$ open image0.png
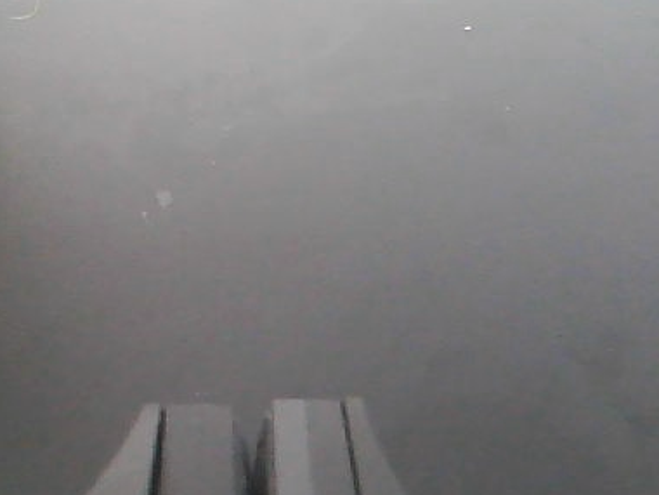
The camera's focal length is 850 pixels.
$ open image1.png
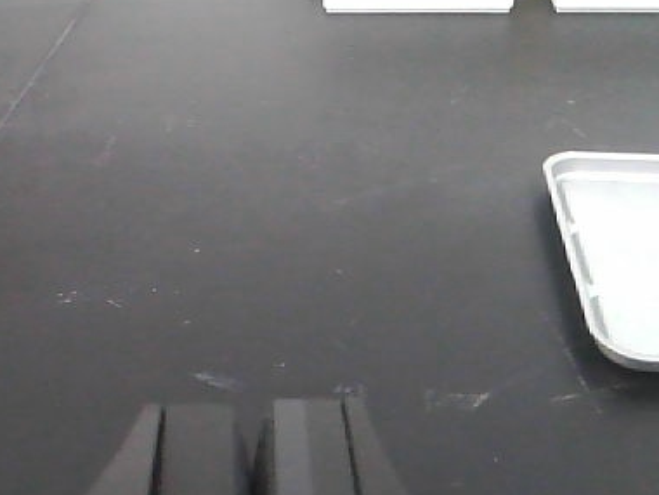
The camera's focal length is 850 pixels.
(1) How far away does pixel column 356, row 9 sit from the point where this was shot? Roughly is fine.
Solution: ~631 mm
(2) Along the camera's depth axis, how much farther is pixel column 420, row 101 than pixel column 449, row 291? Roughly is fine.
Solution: ~146 mm
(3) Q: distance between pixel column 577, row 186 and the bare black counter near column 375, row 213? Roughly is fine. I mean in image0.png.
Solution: ~98 mm
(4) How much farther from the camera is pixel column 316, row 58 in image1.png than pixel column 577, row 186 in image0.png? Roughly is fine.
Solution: 148 mm
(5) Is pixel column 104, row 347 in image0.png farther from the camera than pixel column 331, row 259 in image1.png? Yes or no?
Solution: No
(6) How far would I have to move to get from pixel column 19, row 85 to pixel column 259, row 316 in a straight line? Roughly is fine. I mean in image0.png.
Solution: ~265 mm
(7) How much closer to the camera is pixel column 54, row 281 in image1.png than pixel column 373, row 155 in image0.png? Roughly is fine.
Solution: 78 mm
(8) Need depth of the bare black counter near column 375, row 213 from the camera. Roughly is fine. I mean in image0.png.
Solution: ~399 mm
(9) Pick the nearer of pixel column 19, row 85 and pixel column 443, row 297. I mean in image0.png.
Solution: Pixel column 443, row 297
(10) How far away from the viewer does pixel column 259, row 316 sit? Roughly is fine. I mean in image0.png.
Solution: ~338 mm
